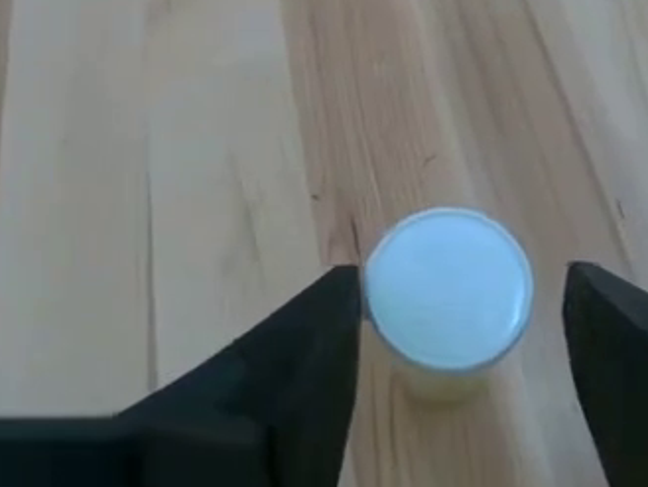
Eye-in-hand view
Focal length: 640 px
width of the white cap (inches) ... 1.0
